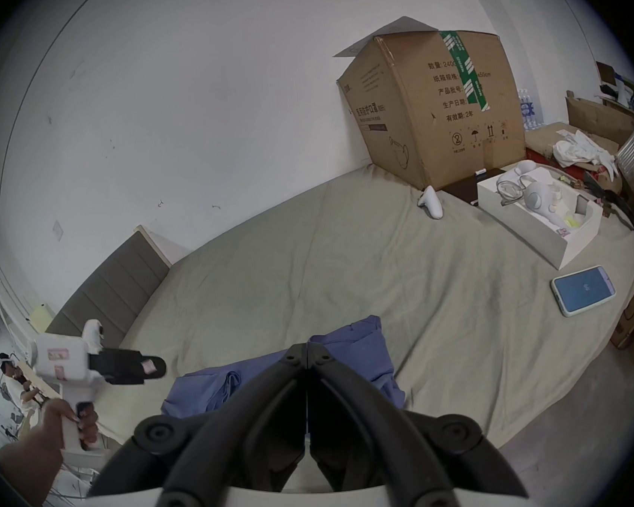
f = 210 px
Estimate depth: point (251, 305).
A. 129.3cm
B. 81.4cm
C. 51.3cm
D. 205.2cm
C. 51.3cm
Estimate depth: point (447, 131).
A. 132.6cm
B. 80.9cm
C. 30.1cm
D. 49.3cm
D. 49.3cm
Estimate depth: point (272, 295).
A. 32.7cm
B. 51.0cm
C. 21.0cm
B. 51.0cm
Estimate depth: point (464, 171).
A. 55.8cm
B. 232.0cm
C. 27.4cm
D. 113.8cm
A. 55.8cm
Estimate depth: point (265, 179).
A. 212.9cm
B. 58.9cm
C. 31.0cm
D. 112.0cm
D. 112.0cm
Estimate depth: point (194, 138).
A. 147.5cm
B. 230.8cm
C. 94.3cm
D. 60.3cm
C. 94.3cm
